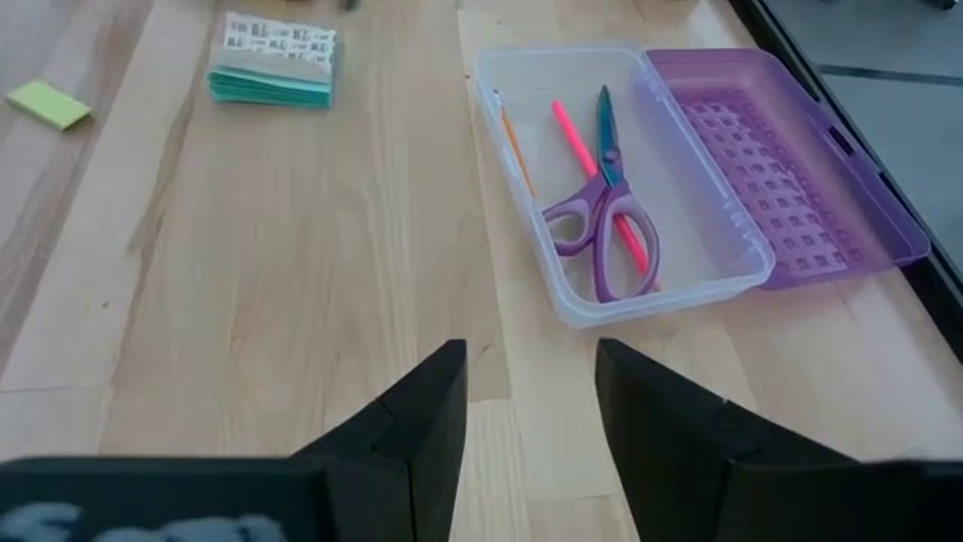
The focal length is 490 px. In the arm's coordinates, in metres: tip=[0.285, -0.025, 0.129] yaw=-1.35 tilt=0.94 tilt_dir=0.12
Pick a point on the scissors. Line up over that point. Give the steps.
Scissors: at (604, 202)
Where the gripper would land: (464, 479)
Offset right in the image ≈ 0.082 m
Offset up in the image ≈ 0.163 m
Image right, in the arm's axes = (cos(yaw), sin(yaw)) = (cos(-1.35), sin(-1.35)) = (0.219, -0.976)
Image up, in the arm's axes = (-sin(yaw), cos(yaw)) = (0.976, 0.219)
Move = offset right × image right + offset up × image up = 0.082 × (0.219, -0.976) + 0.163 × (0.976, 0.219) = (0.177, -0.044) m
Goal = tip + move = (0.285, -0.025) + (0.177, -0.044) = (0.462, -0.069) m
Distance to move = √(0.177² + (-0.044)²) = 0.182 m
Lined up before moving (within 0.02 m)? 0.182 ≥ 0.02, so no
